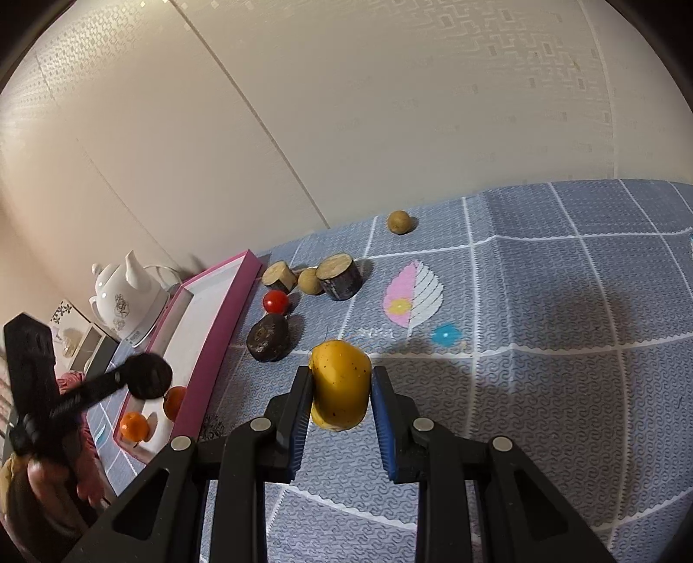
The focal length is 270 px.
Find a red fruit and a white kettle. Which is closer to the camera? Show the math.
Red fruit: pixel (276, 302), depth ≈ 25.6 cm
White kettle: pixel (126, 299), depth ≈ 38.5 cm
Compare the depths: 25.6 < 38.5
Answer: red fruit
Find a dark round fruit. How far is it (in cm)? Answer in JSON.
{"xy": [269, 338], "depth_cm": 21.8}
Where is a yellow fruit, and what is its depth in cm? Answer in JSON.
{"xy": [341, 383], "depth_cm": 10.8}
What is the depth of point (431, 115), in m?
0.205
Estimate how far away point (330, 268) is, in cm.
23.5
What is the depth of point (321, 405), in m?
0.112
